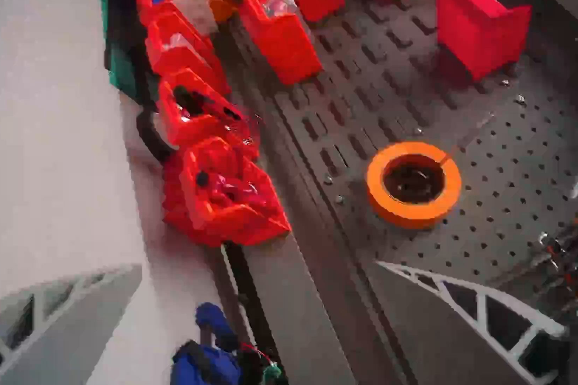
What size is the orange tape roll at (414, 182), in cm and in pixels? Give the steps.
Actual span ≈ 11.9 cm
Opposite edges: (366, 185), (461, 185)
Apparent span = 461 - 366 = 95 px
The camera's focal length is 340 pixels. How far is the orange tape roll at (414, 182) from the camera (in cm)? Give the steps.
Depth = focal length * actual span / apparent span = 340 * 11.9 / 95 = 42.6 cm
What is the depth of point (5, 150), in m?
0.31
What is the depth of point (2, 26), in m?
0.38
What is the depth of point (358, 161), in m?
0.53
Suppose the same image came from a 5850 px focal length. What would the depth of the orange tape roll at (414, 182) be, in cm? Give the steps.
Depth = focal length * actual span / apparent span = 5850 * 11.9 / 95 = 732.8 cm
